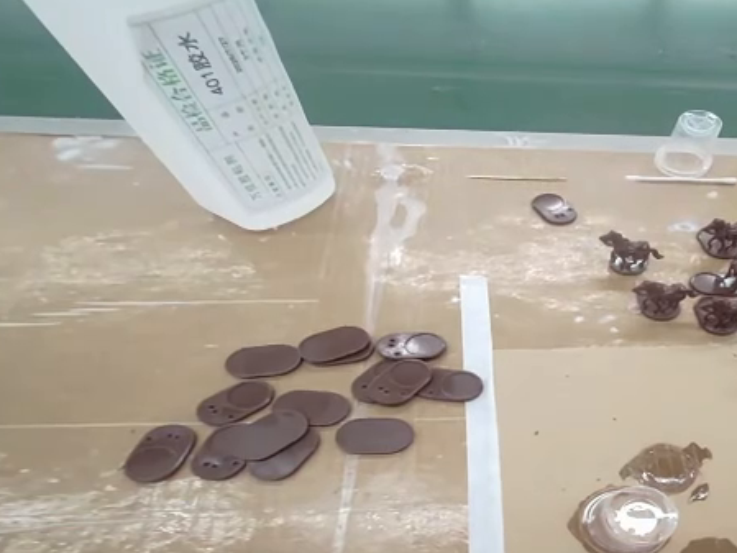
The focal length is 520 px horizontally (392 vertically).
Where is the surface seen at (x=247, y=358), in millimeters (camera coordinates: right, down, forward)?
(-59, 55, 289)

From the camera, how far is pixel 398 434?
23.9cm

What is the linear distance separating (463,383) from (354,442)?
63 mm

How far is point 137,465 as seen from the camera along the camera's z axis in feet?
0.839

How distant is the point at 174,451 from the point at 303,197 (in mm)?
195

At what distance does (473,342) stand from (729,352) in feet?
0.451

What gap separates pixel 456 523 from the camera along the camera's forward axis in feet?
0.649

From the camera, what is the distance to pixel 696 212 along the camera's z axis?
322 millimetres

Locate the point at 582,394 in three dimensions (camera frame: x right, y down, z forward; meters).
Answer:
(0.097, 0.071, 0.230)

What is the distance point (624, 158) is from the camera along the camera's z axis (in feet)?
1.225

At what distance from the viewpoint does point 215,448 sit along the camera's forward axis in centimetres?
25.3

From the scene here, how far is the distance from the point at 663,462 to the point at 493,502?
0.267ft

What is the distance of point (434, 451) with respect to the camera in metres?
0.227

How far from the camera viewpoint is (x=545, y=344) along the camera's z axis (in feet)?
0.857

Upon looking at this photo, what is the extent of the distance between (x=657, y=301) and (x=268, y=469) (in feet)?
0.717

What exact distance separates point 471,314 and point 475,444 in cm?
9.8

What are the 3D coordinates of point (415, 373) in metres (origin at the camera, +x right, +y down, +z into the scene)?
(0.019, 0.061, 0.259)

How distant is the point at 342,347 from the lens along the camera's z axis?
0.282 m
